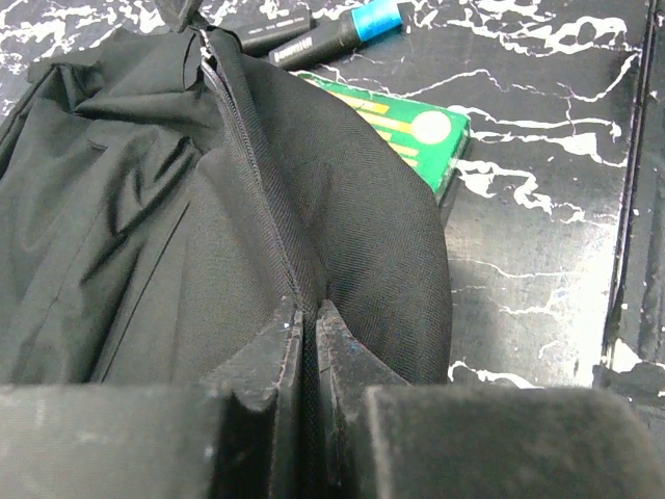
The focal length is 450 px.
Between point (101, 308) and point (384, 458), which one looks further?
point (101, 308)

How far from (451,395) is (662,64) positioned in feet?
1.066

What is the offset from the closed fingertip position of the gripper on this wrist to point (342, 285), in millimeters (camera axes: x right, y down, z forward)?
(11, -5, 22)

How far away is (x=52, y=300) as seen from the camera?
26.0cm

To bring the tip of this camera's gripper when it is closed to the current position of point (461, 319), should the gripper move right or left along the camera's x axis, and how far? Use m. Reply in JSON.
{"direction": "right", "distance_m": 0.085}

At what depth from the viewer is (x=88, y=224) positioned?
27.6 cm

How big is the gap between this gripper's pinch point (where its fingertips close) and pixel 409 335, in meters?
0.042

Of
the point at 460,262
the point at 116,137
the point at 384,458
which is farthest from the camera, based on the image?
the point at 116,137

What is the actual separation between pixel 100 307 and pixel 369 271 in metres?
0.180

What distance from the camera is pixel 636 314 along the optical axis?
24.3cm

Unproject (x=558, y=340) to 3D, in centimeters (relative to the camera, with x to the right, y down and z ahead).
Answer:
(12.5, 5.0, 25.1)

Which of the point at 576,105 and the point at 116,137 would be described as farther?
the point at 116,137

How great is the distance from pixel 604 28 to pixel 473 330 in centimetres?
20.8

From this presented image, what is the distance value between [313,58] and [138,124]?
14.1 cm

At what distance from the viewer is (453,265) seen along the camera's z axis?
0.280 metres

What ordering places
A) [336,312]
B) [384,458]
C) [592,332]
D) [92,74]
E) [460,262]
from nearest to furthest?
[384,458]
[336,312]
[592,332]
[460,262]
[92,74]

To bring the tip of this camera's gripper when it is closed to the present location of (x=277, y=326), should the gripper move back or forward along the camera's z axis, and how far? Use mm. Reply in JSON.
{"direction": "back", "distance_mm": 37}

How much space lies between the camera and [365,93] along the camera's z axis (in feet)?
0.990

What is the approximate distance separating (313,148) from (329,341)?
0.121m

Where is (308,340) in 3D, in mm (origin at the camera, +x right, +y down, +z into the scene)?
(-6, 24, 117)

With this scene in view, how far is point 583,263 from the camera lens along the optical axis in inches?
10.10

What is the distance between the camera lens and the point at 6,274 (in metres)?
0.294

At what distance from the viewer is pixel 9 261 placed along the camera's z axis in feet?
0.973

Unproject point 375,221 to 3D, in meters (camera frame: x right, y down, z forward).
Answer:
(0.017, -0.011, 0.181)

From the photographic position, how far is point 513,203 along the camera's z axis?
0.912 feet

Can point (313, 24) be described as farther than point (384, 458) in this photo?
Yes

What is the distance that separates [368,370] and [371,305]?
0.084m
